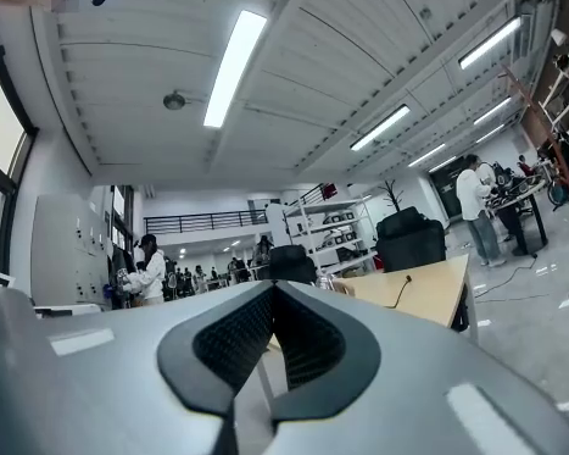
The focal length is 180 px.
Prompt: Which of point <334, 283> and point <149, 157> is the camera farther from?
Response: point <149, 157>

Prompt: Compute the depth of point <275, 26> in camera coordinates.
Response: about 77 cm

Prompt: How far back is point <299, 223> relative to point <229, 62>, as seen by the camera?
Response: about 229 cm

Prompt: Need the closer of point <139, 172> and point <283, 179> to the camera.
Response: point <139, 172>

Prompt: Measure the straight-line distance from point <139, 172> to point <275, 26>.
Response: about 233 cm

